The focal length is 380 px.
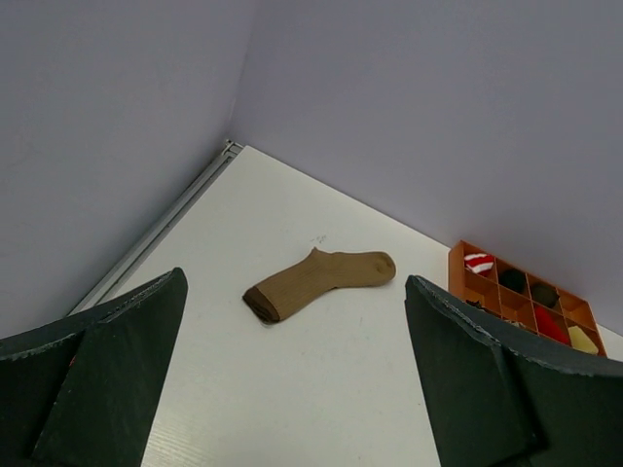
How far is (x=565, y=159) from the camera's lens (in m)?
0.705

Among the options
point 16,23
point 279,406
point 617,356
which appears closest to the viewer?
point 16,23

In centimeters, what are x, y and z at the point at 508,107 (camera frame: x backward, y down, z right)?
(-67.7, -23.0, 35.6)

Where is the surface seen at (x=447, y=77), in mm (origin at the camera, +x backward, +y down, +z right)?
(-674, -283, 245)

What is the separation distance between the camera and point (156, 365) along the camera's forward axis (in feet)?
0.397

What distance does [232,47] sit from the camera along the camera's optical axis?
0.664 metres

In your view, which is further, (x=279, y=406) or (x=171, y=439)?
(x=279, y=406)

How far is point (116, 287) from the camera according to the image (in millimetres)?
567

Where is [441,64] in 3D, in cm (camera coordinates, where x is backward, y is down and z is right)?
(-66.3, -30.1, 23.0)

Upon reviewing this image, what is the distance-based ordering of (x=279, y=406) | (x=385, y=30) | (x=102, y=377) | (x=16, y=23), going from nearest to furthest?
(x=102, y=377)
(x=16, y=23)
(x=279, y=406)
(x=385, y=30)

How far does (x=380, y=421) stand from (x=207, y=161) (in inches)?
24.20

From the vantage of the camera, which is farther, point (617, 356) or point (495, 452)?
point (617, 356)

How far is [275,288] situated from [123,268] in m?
0.245

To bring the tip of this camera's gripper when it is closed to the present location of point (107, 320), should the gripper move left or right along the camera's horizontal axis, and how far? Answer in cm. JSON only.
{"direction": "left", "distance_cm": 4.4}

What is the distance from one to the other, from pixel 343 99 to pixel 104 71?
0.478 metres

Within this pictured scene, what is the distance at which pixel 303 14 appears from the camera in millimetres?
678

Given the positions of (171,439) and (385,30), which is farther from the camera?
(385,30)

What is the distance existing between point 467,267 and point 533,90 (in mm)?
366

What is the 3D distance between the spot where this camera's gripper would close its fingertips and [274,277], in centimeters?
52.1

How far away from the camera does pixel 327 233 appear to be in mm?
797

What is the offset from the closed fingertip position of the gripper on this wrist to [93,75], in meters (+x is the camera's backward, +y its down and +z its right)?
(-0.218, -0.174, -0.205)

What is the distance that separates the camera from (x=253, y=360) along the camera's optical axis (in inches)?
22.20

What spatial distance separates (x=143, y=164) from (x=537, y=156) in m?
0.695

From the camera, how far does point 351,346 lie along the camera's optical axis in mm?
640

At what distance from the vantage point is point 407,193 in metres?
0.852

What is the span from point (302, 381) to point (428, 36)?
0.601 metres

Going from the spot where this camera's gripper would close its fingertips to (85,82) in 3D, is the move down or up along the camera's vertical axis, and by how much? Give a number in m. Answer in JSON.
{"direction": "up", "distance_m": 0.165}
